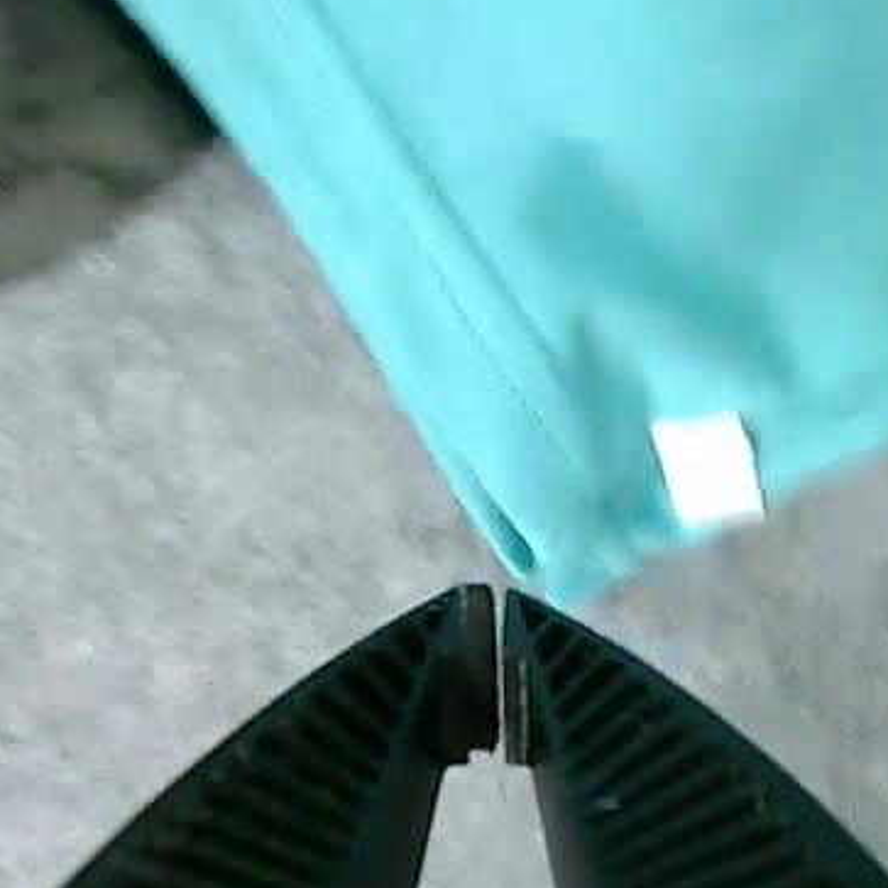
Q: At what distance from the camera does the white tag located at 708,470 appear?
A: roughly 18.7 cm
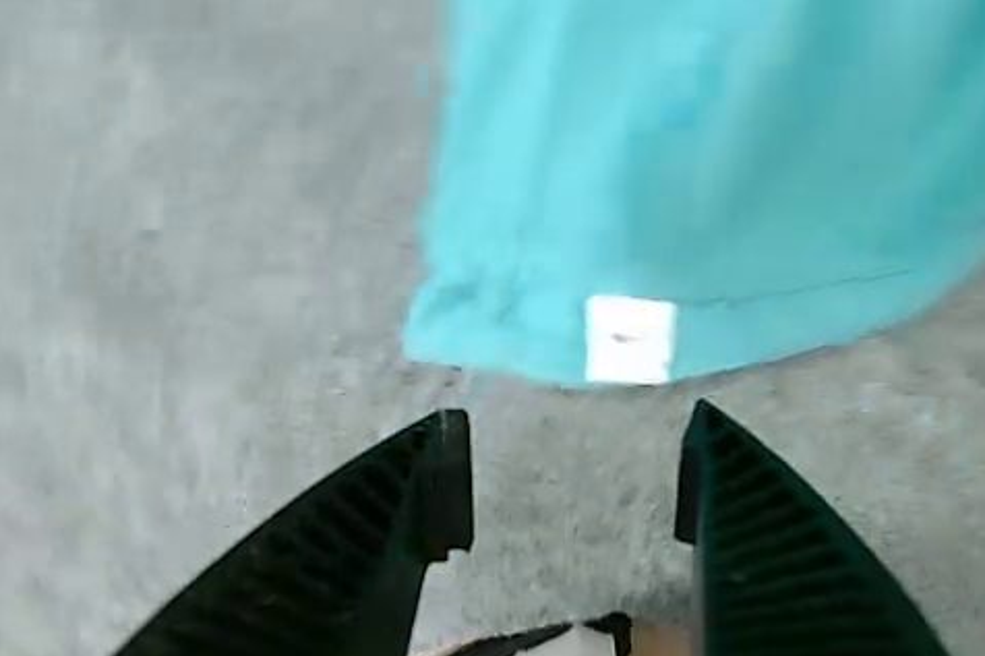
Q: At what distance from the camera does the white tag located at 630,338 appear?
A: roughly 19.2 cm
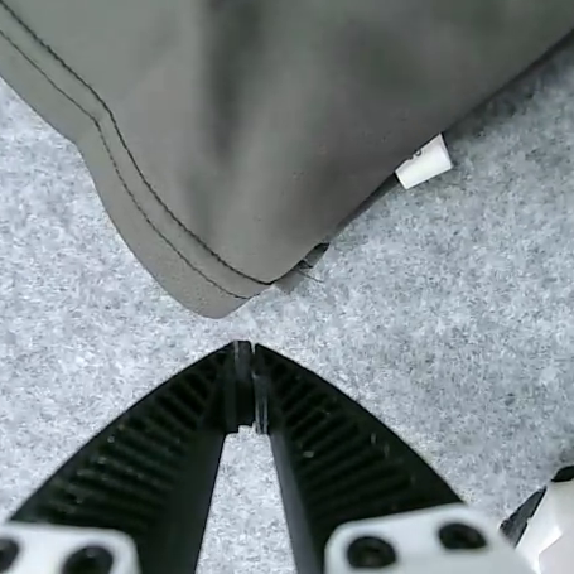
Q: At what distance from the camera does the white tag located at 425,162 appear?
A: roughly 15.7 cm
